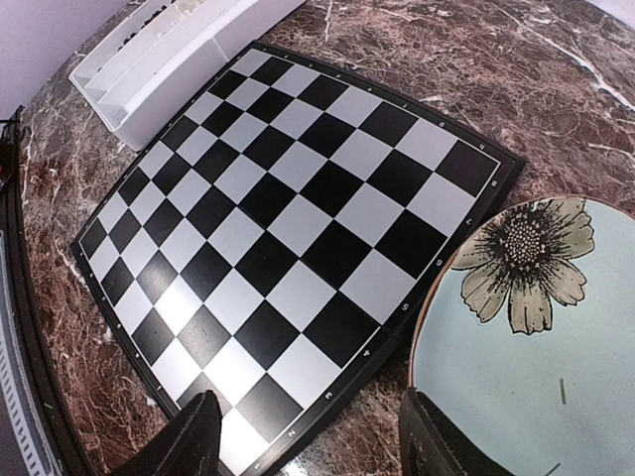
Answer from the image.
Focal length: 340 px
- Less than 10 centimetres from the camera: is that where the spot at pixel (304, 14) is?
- No
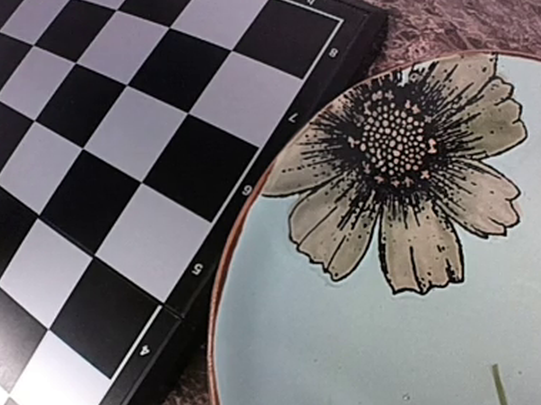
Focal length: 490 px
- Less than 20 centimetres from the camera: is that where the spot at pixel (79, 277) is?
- Yes
